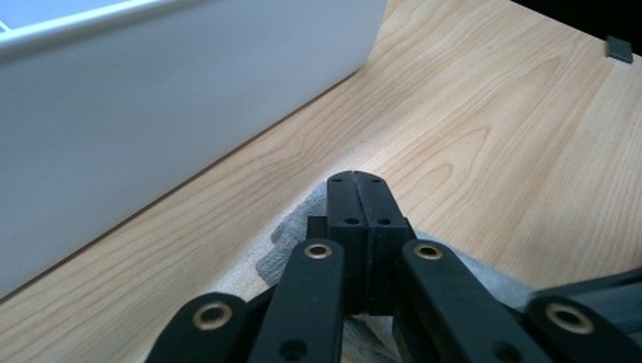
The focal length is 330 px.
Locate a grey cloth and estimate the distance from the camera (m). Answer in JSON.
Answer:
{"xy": [292, 233], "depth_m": 0.121}

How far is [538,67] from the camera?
25.9cm

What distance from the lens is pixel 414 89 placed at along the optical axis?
0.700 ft

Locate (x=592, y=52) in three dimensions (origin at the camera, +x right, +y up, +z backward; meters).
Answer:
(0.246, 0.116, -0.292)

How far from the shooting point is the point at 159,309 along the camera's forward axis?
0.360 feet

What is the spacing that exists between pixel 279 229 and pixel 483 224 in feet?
0.313

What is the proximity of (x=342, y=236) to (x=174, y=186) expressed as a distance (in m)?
0.086

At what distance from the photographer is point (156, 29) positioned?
0.280 ft

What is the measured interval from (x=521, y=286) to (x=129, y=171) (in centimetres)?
14.3

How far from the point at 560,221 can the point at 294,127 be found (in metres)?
0.142

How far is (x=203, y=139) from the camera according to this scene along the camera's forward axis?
0.131 metres

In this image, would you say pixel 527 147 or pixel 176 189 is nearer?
pixel 176 189

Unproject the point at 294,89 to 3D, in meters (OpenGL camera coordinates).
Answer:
(-0.012, 0.045, -0.164)

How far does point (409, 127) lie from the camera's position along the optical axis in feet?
0.620

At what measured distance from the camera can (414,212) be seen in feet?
0.495

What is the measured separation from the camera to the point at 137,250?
0.121 m

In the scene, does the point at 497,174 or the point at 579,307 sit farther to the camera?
the point at 497,174

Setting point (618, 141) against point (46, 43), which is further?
point (618, 141)
